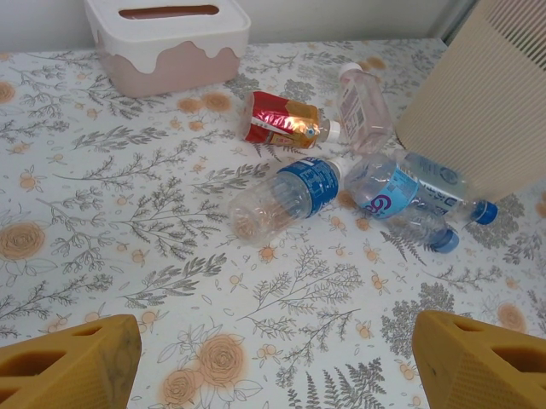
distance camera to the spot at pixel [240, 244]: 14.7 inches
sensor-to-bin at [486, 93] distance: 15.8 inches
range the bin at [486, 93] to the spot at pixel [240, 244]: 13.7 inches
real distance the spot at pixel [373, 161] to the spot at pixel [328, 169]: 2.5 inches
